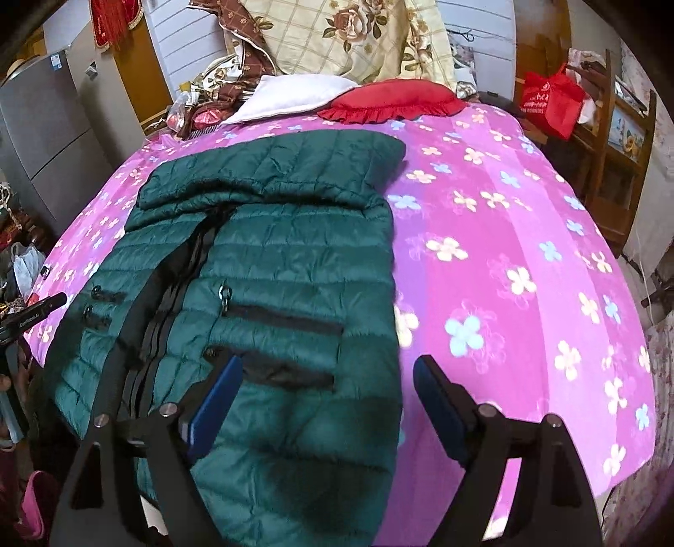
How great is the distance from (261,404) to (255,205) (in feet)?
0.816

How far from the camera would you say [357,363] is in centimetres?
17.2

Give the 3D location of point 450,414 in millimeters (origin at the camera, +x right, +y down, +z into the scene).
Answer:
(42, 43, 72)

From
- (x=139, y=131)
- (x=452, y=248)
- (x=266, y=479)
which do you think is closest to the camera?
(x=266, y=479)

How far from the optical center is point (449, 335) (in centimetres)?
20.2

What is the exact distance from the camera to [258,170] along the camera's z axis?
296 mm

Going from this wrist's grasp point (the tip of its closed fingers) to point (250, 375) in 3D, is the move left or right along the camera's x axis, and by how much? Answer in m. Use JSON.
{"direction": "left", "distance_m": 0.056}

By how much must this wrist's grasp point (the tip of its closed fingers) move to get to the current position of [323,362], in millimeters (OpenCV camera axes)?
(-3, 17, 50)

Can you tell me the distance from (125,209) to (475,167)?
798 mm

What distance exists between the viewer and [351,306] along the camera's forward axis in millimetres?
202

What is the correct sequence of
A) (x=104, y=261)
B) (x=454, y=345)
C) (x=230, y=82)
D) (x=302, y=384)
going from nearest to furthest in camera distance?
(x=302, y=384)
(x=454, y=345)
(x=104, y=261)
(x=230, y=82)

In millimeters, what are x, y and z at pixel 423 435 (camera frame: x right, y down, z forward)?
(72, 109, 158)

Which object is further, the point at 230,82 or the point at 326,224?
the point at 230,82

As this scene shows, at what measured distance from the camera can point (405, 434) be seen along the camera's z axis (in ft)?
0.529

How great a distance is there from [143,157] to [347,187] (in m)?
1.046

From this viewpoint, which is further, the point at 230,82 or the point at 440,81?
the point at 230,82

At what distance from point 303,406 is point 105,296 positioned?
0.322 metres

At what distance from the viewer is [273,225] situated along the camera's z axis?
0.927 ft

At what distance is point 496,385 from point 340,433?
0.439ft

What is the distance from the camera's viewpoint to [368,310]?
0.197 meters

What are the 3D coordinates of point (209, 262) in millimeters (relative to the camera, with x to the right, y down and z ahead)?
(-126, -28, 261)

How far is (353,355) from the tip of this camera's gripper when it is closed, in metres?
0.052

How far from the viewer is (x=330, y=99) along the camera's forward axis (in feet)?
1.910

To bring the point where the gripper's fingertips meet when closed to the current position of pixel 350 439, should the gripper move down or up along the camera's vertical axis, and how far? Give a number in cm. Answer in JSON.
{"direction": "down", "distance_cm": 5.4}

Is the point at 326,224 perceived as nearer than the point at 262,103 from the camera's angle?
Yes

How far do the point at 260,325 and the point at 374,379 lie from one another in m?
0.099

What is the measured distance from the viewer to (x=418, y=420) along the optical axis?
16.5 centimetres
